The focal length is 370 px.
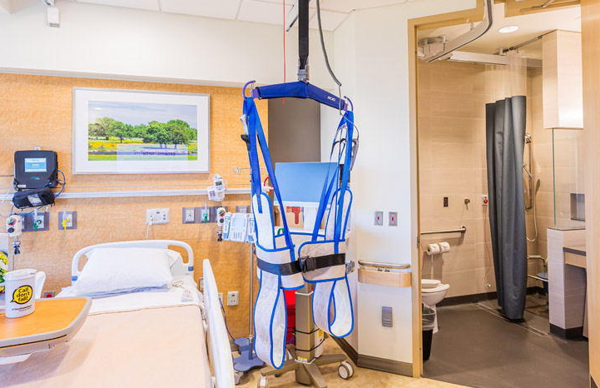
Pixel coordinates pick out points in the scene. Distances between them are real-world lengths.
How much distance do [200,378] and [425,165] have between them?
3000 millimetres

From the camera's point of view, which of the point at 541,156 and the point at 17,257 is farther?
the point at 541,156

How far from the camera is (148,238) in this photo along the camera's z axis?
9.22ft

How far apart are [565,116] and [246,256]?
9.32 ft

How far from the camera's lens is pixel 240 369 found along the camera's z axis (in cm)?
262

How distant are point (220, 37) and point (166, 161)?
41.2 inches

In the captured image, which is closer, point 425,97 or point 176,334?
point 176,334

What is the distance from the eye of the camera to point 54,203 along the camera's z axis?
260 centimetres

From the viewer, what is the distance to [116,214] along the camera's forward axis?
274 centimetres

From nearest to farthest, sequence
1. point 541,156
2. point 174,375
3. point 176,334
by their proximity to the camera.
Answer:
point 174,375
point 176,334
point 541,156

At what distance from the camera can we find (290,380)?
8.56ft

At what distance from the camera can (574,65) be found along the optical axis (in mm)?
2905

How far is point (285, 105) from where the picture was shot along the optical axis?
10.5 feet

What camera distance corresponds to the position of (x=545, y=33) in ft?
9.85

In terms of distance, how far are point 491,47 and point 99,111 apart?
344 cm

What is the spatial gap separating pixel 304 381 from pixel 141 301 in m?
1.19

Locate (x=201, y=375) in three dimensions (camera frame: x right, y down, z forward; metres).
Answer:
(-0.36, 0.67, 1.42)

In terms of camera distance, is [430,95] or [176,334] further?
[430,95]

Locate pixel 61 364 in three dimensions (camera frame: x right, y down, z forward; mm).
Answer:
(-909, 643, 1461)

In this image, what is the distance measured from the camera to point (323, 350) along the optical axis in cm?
283

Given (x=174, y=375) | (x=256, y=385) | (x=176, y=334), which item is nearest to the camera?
(x=174, y=375)

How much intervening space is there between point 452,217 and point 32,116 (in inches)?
147

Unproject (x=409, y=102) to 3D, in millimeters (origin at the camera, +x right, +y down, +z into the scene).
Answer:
(769, -642, 2517)
